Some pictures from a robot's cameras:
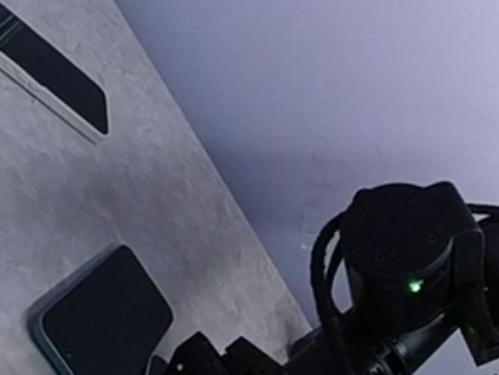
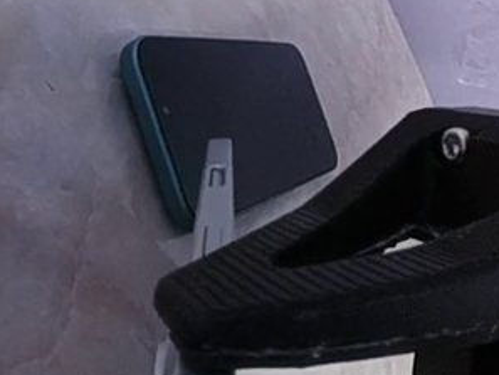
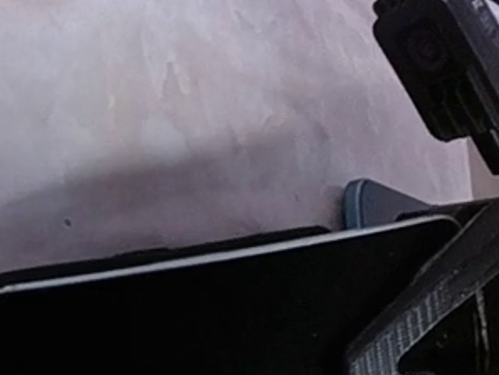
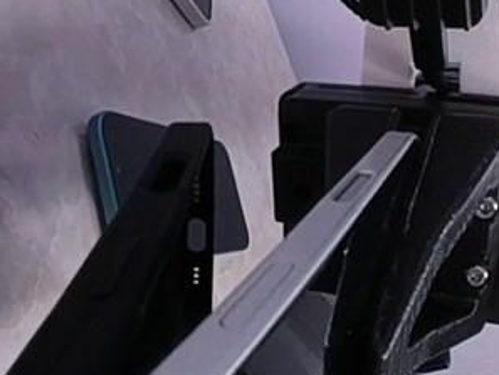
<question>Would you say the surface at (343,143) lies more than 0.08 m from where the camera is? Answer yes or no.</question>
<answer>yes</answer>
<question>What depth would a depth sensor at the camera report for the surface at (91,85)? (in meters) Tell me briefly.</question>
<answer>It's 0.274 m away.</answer>
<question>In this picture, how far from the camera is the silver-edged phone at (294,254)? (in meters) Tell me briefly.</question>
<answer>Estimated at 0.086 m.</answer>
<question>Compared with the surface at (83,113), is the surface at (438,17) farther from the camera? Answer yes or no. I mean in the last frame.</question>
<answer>no</answer>
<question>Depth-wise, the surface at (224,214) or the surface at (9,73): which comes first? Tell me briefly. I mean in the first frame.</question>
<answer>The closer one is the surface at (9,73).</answer>
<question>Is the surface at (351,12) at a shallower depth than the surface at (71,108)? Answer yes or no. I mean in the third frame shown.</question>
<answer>no</answer>
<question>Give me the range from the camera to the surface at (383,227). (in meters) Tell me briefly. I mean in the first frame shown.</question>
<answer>The camera is 0.288 m from the surface at (383,227).</answer>
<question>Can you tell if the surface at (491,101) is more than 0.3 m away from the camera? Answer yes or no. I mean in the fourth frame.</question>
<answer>no</answer>
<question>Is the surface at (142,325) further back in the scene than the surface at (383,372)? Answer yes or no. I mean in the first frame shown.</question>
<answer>yes</answer>
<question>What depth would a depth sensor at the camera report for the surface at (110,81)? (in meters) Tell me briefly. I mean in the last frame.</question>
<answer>Depth: 0.292 m.</answer>
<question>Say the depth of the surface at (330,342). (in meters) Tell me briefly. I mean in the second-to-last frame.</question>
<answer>Looks like 0.144 m.</answer>
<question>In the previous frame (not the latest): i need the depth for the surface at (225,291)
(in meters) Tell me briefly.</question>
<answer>That's 0.132 m.</answer>
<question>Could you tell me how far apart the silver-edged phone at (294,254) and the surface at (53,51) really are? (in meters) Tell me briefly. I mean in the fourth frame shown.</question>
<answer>Approximately 0.204 m.</answer>
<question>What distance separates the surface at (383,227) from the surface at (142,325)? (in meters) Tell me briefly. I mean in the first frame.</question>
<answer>It's about 0.193 m.</answer>
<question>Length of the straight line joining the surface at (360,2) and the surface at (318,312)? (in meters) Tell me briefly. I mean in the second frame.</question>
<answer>About 0.460 m.</answer>
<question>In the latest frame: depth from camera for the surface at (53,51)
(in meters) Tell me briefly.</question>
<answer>It's about 0.252 m away.</answer>
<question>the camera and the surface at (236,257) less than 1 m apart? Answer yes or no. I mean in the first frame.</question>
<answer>yes</answer>
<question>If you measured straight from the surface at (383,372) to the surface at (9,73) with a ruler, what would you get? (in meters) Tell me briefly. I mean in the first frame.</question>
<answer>Around 0.343 m.</answer>
